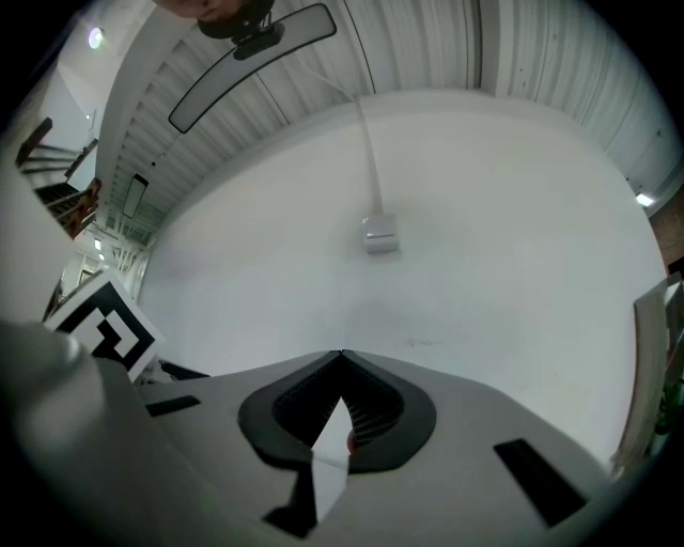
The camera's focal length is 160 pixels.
camera depth of the point at (451, 370): 10.5 inches
depth reading for the point at (439, 172): 16.9 inches
estimated depth of the point at (367, 147): 22.6 inches
